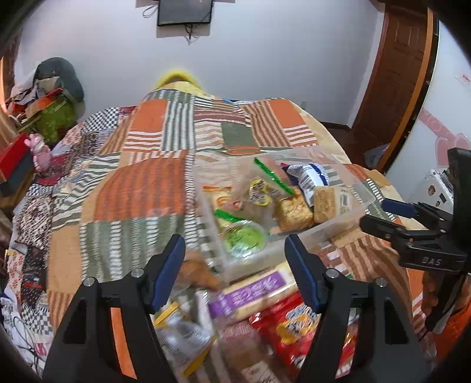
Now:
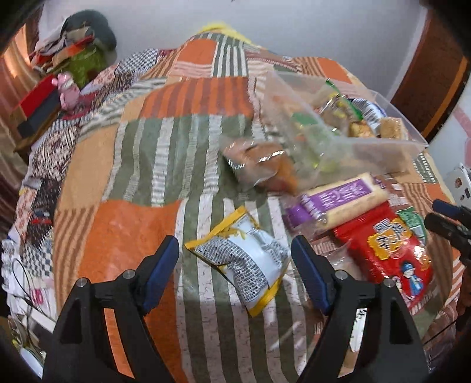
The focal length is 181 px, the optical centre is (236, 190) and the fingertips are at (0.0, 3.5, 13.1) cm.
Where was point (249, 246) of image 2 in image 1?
[173, 337]
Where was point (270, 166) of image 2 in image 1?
[191, 278]
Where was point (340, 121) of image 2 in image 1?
[264, 208]
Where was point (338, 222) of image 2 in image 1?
[249, 314]
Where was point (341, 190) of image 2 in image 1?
[253, 286]
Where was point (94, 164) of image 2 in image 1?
[68, 257]
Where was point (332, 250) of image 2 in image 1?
[249, 333]
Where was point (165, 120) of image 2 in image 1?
[114, 224]
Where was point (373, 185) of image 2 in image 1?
[289, 276]
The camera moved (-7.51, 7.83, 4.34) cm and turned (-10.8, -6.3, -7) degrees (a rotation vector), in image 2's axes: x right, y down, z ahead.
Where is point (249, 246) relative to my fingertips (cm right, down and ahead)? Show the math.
In image 1: (173, 337)
Lens distortion: too large to triangulate
Depth ≈ 12.7 cm
Right of the camera ≈ 1.0 cm
Down from the camera ≈ 4.1 cm
Offset = (right, down, depth) − fingertips = (1.0, 4.1, 12.7) − (0.0, 3.5, 13.1) = (1.0, 0.6, -0.4) cm
Would the fingertips close on that exact spot? yes
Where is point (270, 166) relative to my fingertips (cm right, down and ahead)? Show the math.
In image 1: (191, 278)
Lens distortion: too large to triangulate
Depth ≈ 15.0 cm
Right of the camera = (x − centre x) × depth ÷ focal length = (270 − 236) × 15.0 ÷ 181 = 2.8 cm
Down from the camera = (y − centre y) × depth ÷ focal length = (166 − 190) × 15.0 ÷ 181 = -2.0 cm
Offset = (right, down, depth) − fingertips = (2.8, -2.0, 15.0) − (0.0, 3.5, 13.1) = (2.8, -5.5, 1.9) cm
Would the fingertips close on that exact spot? no
